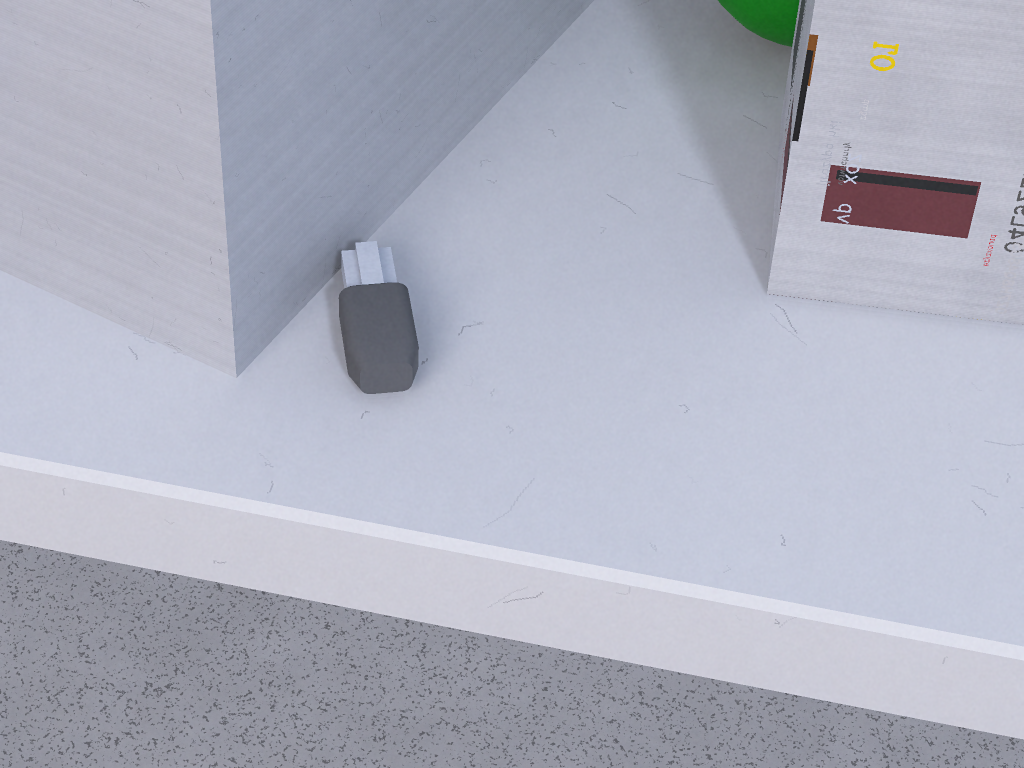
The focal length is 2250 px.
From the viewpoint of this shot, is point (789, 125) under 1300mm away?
yes

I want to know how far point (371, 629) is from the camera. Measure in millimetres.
1360mm

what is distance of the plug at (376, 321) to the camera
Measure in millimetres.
504mm

